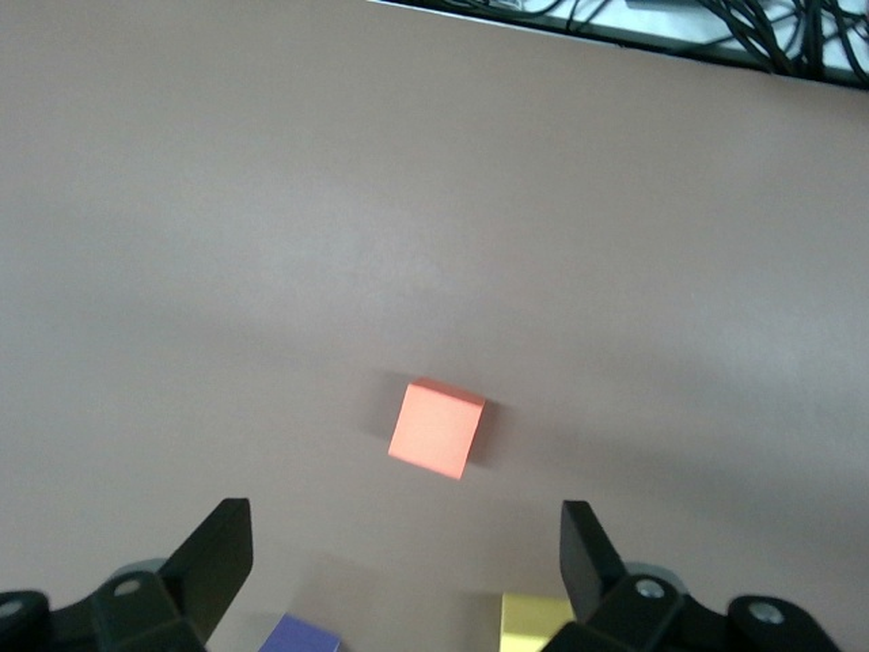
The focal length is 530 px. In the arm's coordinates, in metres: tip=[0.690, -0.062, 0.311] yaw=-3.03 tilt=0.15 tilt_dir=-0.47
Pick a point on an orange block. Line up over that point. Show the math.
Orange block: pixel (439, 417)
Spot straight below the gripper: (468, 408)
Offset right in the picture ≈ -0.023 m
Offset up in the picture ≈ -0.007 m
Picture right, in the arm's axes = (cos(yaw), sin(yaw)) = (cos(-3.03), sin(-3.03)) = (-0.994, -0.111)
Picture up, in the arm's axes = (-sin(yaw), cos(yaw)) = (0.111, -0.994)
Move = offset right · picture right + offset up · picture up = -0.023 · (-0.994, -0.111) + (-0.007) · (0.111, -0.994) = (0.022, 0.010) m
Target = tip + move = (0.690, -0.062) + (0.022, 0.010) = (0.712, -0.052) m
Length of the move = √(0.022² + 0.010²) = 0.024 m
Lined up already (within 0.02 m)? 0.024 ≥ 0.02, so no
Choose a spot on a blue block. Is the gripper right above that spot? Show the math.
Blue block: pixel (293, 630)
Spot straight below the gripper: (468, 408)
Offset right in the picture ≈ -0.171 m
Offset up in the picture ≈ -0.219 m
Picture right, in the arm's axes = (cos(yaw), sin(yaw)) = (cos(-3.03), sin(-3.03)) = (-0.994, -0.111)
Picture up, in the arm's axes = (-sin(yaw), cos(yaw)) = (0.111, -0.994)
Move = offset right · picture right + offset up · picture up = -0.171 · (-0.994, -0.111) + (-0.219) · (0.111, -0.994) = (0.146, 0.237) m
Target = tip + move = (0.690, -0.062) + (0.146, 0.237) = (0.836, 0.175) m
Length of the move = √(0.146² + 0.237²) = 0.278 m
Lined up (within 0.02 m)? 0.278 ≥ 0.02, so no
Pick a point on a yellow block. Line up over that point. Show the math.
Yellow block: pixel (532, 618)
Spot straight below the gripper: (468, 408)
Offset right in the picture ≈ 0.051 m
Offset up in the picture ≈ -0.185 m
Picture right, in the arm's axes = (cos(yaw), sin(yaw)) = (cos(-3.03), sin(-3.03)) = (-0.994, -0.111)
Picture up, in the arm's axes = (-sin(yaw), cos(yaw)) = (0.111, -0.994)
Move = offset right · picture right + offset up · picture up = 0.051 · (-0.994, -0.111) + (-0.185) · (0.111, -0.994) = (-0.071, 0.178) m
Target = tip + move = (0.690, -0.062) + (-0.071, 0.178) = (0.619, 0.116) m
Length of the move = √((-0.071)² + 0.178²) = 0.192 m
Lined up already (within 0.02 m)? 0.192 ≥ 0.02, so no
